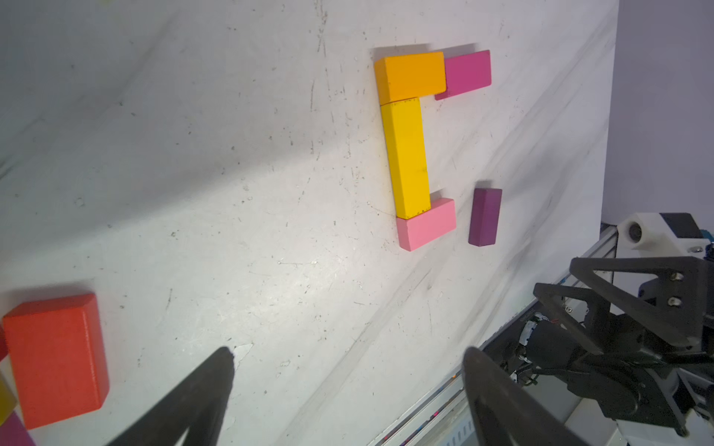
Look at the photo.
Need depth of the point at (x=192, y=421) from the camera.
About 7.1 cm from the camera.

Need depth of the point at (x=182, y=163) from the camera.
About 14.9 cm from the camera.

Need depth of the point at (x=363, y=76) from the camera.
About 19.3 cm from the camera.

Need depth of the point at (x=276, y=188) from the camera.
About 17.7 cm from the camera.

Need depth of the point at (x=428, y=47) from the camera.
About 21.7 cm from the camera.

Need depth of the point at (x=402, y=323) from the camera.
About 26.0 cm from the camera.

